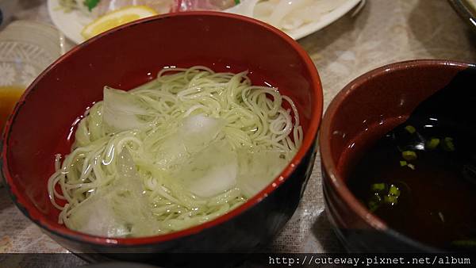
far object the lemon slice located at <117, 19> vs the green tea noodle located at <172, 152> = The lemon slice.
